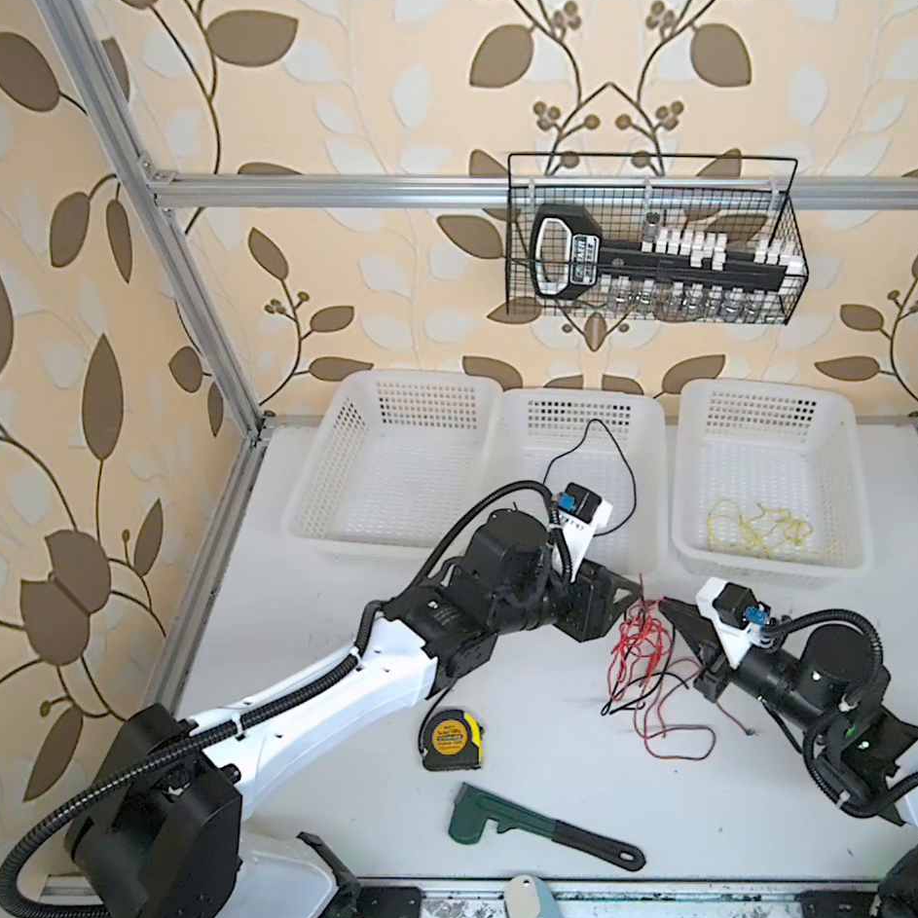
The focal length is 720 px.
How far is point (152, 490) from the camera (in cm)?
99.9
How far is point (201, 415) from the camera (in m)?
1.147
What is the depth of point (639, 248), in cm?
83.8
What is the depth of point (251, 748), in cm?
45.2
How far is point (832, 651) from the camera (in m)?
0.621
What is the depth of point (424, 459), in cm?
118.2
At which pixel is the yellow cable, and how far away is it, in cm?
(772, 532), 105.8 cm
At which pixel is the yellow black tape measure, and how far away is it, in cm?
(455, 740), 85.2 cm
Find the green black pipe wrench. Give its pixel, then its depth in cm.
(475, 807), 81.9 cm
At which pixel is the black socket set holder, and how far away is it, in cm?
(570, 253), 85.3 cm
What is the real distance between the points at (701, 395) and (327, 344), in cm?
59.9
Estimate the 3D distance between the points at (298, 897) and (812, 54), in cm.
101.0
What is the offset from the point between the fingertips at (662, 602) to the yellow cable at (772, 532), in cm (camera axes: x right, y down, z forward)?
20.8, -5.9, 28.6
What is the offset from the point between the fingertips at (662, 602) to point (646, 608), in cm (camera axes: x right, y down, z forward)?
-1.7, 0.8, 0.2
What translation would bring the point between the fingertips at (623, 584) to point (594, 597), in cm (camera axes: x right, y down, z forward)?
-3.9, -0.1, -10.4
